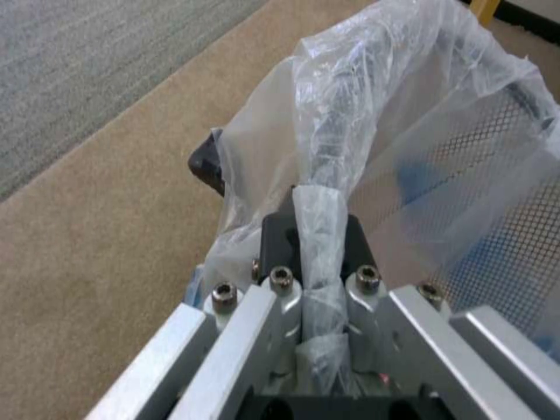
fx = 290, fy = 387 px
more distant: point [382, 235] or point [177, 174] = point [177, 174]
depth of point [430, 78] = 15.5 cm
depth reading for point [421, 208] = 20.7 cm
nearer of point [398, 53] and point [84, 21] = point [398, 53]
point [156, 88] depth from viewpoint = 56.7 cm
